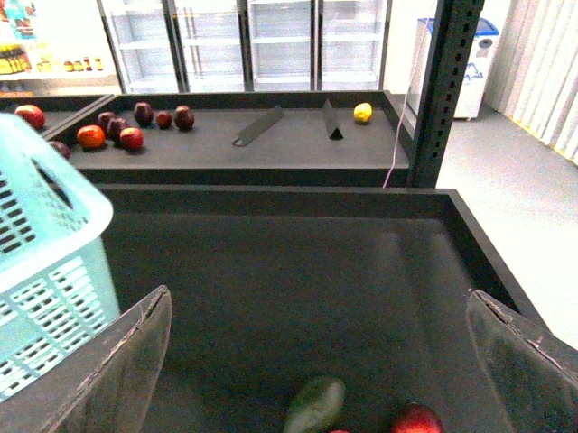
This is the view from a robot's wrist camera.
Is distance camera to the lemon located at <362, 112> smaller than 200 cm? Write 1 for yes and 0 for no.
1
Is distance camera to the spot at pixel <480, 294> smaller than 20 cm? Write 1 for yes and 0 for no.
1
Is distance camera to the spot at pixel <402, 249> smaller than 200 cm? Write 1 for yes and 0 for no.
1
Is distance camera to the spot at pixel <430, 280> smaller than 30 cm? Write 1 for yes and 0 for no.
0
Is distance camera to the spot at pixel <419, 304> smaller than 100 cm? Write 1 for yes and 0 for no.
1
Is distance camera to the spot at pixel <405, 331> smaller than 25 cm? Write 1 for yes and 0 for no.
0
